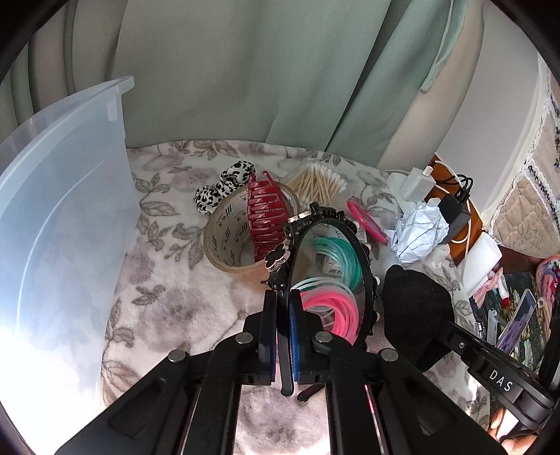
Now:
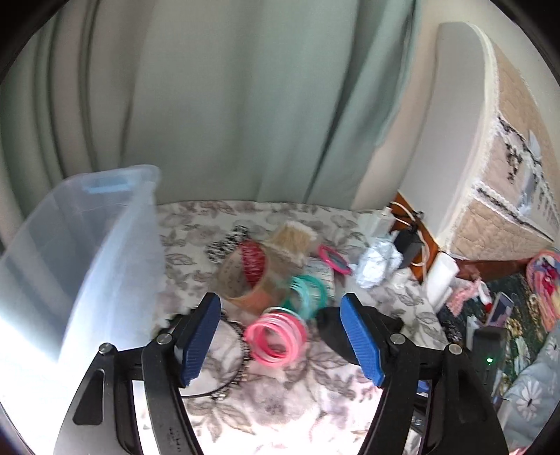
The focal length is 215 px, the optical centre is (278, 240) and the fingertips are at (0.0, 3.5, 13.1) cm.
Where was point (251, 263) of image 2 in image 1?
[261, 211]
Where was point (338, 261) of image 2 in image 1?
[371, 224]
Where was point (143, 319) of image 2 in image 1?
[102, 292]
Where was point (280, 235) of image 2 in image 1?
[298, 180]
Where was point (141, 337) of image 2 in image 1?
[97, 316]
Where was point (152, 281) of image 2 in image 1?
[118, 238]
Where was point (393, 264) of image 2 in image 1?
[439, 235]
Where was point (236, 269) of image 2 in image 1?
[235, 221]
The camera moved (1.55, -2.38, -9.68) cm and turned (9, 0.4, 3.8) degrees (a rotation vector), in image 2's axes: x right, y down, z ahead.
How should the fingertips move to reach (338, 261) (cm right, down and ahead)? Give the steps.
Same point in image 1: (371, 224)
Lens distortion: too large to triangulate
Depth: about 35.0 cm
Right of the camera: about 10.1 cm
Down from the camera: about 3.5 cm
Offset = (right, down, depth) - fingertips = (10.1, 3.5, 35.0) - (0.0, 3.5, 13.1) = (10.1, 0.0, 21.9) cm
Between the fingers? no
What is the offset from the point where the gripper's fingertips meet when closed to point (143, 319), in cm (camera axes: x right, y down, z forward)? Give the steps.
Same point in image 1: (102, 292)
Lens distortion: too large to triangulate
Depth: about 21.4 cm
Right of the camera: about -16.6 cm
Down from the camera: about 9.7 cm
Offset = (right, down, depth) - fingertips = (-16.6, 9.7, 21.4) - (0.0, 3.5, 13.1) = (-16.6, 6.2, 8.3) cm
Between the fingers? no
